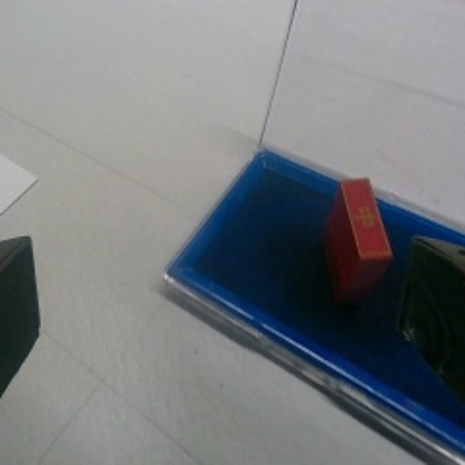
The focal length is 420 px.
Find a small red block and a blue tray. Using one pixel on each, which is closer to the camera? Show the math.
Small red block: at (357, 239), depth ~ 14.1 cm
Blue tray: at (310, 291), depth ~ 17.5 cm
Compare the depths: 14.1 < 17.5
Answer: small red block
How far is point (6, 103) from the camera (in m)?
0.290
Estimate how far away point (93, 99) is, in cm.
27.9
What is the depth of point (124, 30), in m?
0.317
